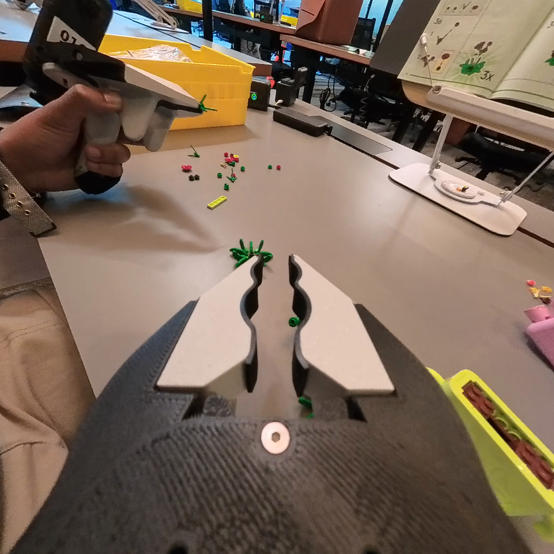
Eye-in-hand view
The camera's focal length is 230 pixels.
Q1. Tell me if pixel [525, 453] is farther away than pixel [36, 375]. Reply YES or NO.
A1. NO

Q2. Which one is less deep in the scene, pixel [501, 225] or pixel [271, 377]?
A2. pixel [271, 377]

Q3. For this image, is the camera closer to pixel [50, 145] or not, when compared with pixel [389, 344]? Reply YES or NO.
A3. NO

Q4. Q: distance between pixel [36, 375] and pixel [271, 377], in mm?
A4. 204 mm

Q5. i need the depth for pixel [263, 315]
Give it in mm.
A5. 208 mm

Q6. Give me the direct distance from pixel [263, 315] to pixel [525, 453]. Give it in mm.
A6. 177 mm

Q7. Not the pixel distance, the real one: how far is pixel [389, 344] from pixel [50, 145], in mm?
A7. 330 mm

